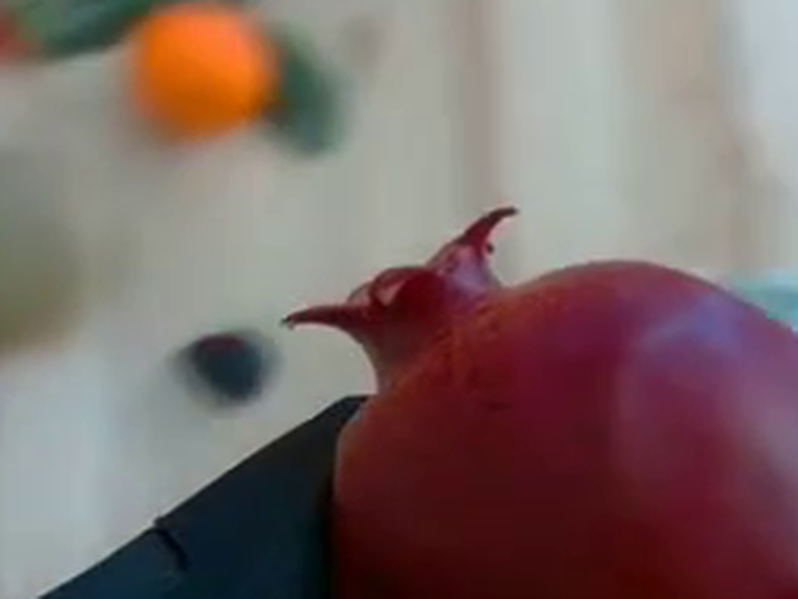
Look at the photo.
* **width across the round yellow-orange fruit at x=203, y=58 (cm):** 4
* **closest to lens, the red pomegranate at x=616, y=487 or the round yellow-orange fruit at x=203, y=58:** red pomegranate
